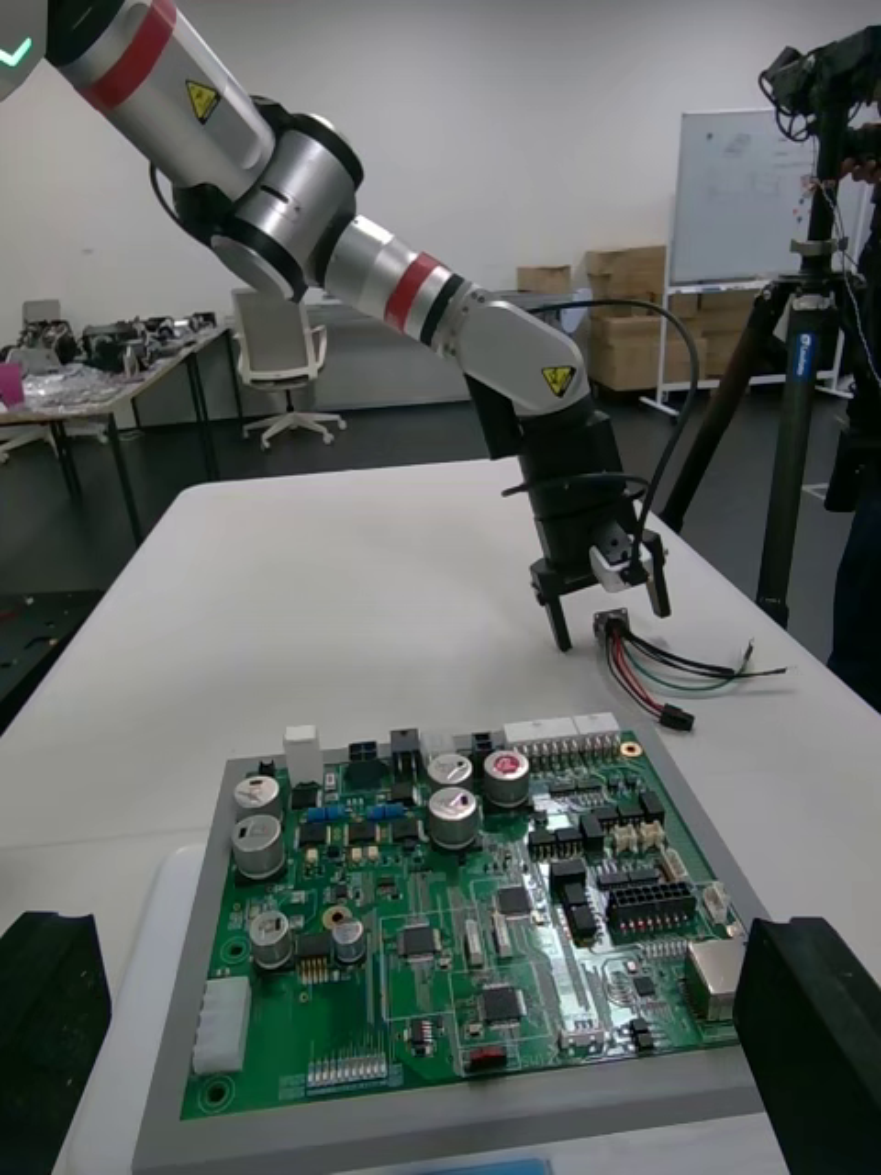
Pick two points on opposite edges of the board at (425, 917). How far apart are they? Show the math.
Physical size ≈ 16.8 cm
Edges: (213, 945), (714, 880)
Size in pixels = sqrt((714 - 213)^2 + (945 - 880)^2) = 505 px
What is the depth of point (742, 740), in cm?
54.4
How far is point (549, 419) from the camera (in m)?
0.60
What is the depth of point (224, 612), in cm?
79.6
